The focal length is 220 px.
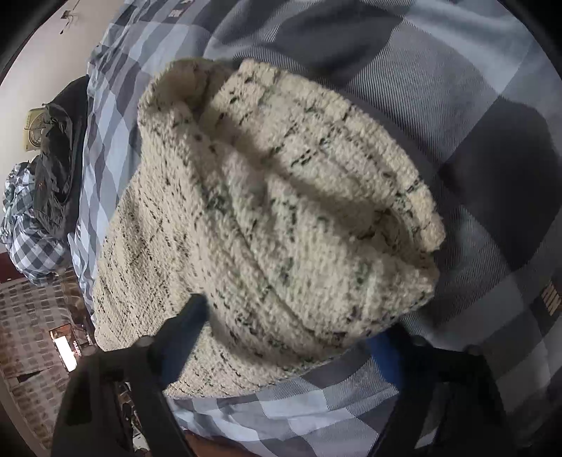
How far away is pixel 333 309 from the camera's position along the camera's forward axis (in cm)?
8.7

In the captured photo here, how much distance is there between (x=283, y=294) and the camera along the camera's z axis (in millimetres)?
98

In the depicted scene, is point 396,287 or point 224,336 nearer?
point 396,287

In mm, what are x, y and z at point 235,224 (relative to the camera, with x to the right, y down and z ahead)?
(-22, -8, 101)

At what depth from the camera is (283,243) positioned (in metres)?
0.095

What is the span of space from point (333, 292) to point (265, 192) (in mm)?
53

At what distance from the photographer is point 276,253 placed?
0.315 feet

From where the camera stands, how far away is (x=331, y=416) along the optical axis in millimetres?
163

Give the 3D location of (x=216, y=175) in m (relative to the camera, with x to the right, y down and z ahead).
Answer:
(-0.032, -0.033, 0.103)

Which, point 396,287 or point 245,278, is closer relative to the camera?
point 396,287

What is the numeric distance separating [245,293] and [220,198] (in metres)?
0.048

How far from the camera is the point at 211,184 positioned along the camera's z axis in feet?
0.336

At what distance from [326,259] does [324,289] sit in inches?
0.51

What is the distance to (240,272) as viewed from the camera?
0.332ft

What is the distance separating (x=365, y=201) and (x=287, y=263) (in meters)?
0.046

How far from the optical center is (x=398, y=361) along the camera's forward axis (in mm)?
67

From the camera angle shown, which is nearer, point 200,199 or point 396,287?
point 396,287
